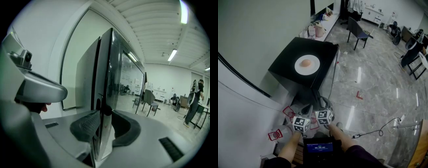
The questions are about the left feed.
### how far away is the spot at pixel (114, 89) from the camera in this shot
Approximately 100 mm.

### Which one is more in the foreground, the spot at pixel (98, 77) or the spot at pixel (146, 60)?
The spot at pixel (98, 77).

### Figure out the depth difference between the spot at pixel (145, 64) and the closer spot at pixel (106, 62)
Approximately 3137 mm.

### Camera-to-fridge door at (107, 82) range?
Approximately 92 mm.

